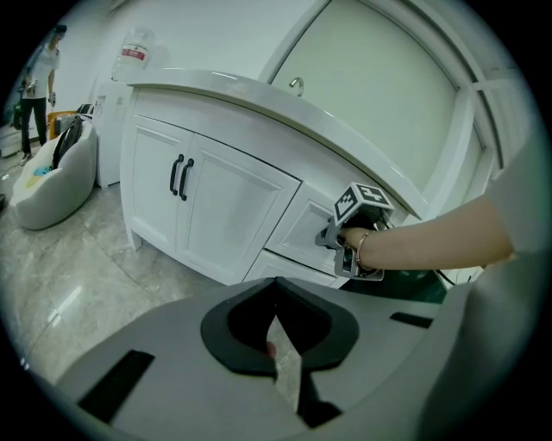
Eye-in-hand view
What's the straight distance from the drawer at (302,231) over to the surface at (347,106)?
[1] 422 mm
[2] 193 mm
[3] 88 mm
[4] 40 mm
[1]
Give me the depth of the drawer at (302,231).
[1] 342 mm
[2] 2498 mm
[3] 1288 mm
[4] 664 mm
[1]
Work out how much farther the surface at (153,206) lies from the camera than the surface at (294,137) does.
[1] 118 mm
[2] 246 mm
[1]
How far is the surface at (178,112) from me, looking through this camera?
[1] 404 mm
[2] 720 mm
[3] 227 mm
[3]
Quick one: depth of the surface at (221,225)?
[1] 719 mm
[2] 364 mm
[2]
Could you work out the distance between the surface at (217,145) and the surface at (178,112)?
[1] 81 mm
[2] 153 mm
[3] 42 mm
[2]
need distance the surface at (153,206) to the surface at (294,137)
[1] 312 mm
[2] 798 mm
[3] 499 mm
[3]
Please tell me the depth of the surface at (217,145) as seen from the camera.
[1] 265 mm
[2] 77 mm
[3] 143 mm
[1]
